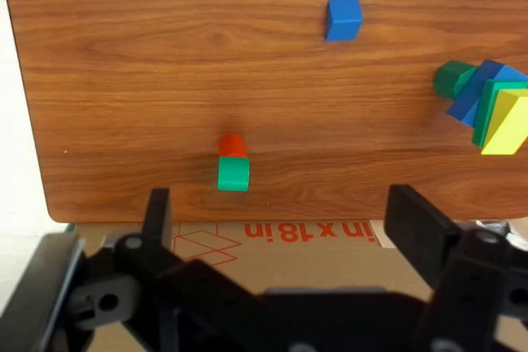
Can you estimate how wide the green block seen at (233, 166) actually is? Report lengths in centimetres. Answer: ~2.9 cm
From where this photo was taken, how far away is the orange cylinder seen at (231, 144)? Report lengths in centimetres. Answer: ~42.7 cm
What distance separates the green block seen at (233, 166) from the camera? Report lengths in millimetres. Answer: ~383 mm
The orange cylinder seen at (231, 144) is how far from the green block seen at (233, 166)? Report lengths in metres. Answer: ~0.050 m
